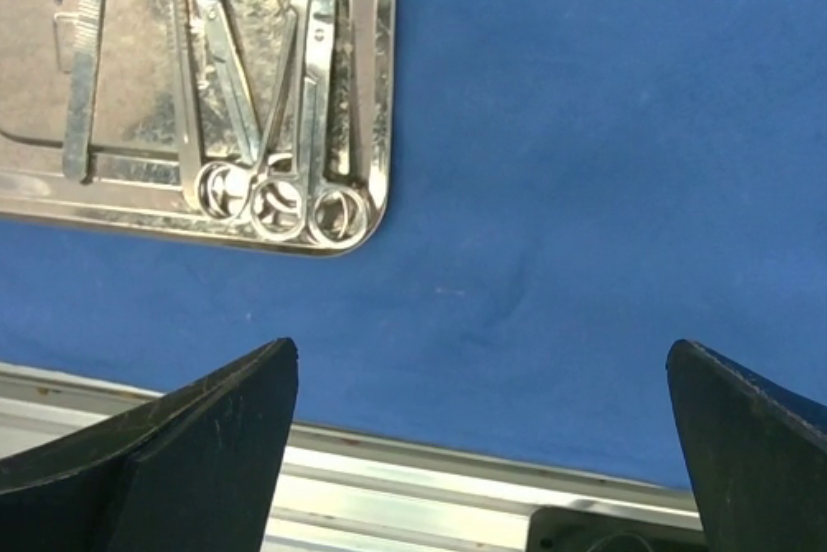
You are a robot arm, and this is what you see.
Query: Does the tray at (x=10, y=38) lie on the left-hand or right-hand side of the gripper? Tell me briefly.
Result: Left, that's it.
Query: How far past the fingertips, in the pointing direction, is the tray at (x=10, y=38) (cm)? Roughly is fine. Tell me briefly.
Result: Around 19 centimeters forward.
